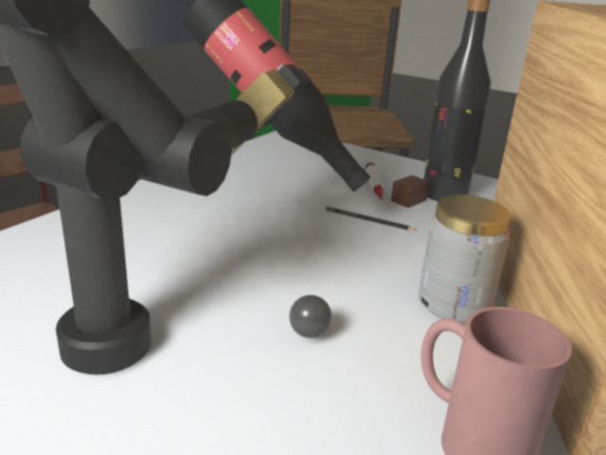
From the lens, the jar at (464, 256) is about 22.1 inches away.
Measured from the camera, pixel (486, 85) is 32.5 inches away.
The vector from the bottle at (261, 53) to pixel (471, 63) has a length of 12.6 inches.
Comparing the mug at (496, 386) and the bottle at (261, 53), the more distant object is the bottle.
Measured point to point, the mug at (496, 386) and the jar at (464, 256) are 7.8 inches apart.
